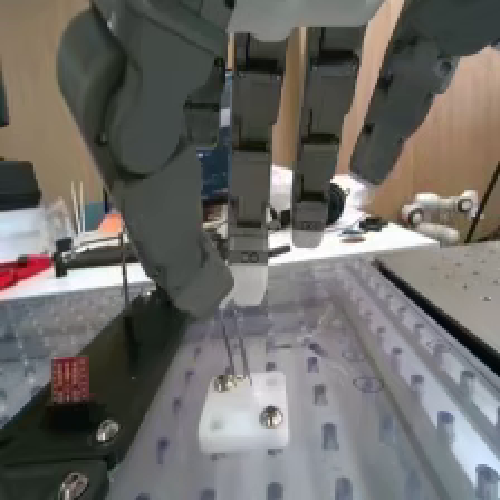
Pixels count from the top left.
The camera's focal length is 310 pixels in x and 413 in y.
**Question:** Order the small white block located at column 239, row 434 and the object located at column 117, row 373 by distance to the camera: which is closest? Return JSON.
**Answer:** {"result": "small white block"}

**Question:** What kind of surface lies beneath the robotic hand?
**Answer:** A translucent plastic surface with rows of holes

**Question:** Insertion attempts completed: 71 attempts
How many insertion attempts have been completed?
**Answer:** A total of 71 attempts have been completed.

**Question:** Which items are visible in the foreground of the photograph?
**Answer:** Robotic fingers, a white block, metal screws, thin metal pins, a small red board and a black bracket

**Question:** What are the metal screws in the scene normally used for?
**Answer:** They are normally used to fasten parts together.

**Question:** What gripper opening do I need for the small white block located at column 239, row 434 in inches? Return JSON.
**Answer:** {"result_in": 1.5}

